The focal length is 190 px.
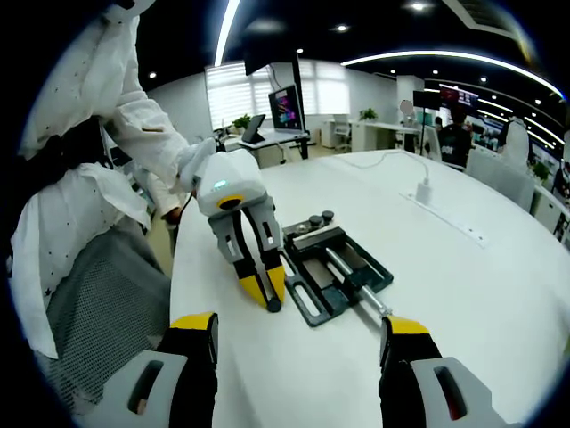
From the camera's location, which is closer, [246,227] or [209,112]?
[246,227]

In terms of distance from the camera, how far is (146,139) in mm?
213

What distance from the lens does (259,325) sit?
20.7cm

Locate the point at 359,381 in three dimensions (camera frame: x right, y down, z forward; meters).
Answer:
(0.067, 0.156, 0.136)

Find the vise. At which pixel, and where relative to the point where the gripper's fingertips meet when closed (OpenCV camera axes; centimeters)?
(337, 264), offset (5.4, -1.4, 11.0)

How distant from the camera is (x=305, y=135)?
780 mm

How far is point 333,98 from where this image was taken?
393.8 cm

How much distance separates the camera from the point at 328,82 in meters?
3.682

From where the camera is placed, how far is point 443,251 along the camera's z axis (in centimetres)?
26.8

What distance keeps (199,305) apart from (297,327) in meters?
0.143

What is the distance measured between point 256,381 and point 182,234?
0.359 m

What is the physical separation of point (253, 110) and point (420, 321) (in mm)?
4626

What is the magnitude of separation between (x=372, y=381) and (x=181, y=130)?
464.0cm

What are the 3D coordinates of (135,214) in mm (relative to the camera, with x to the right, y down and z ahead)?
(-239, -20, 215)

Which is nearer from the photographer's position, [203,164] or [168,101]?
[203,164]

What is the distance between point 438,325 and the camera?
0.539 feet

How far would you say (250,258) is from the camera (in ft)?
0.777

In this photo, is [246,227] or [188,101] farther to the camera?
[188,101]
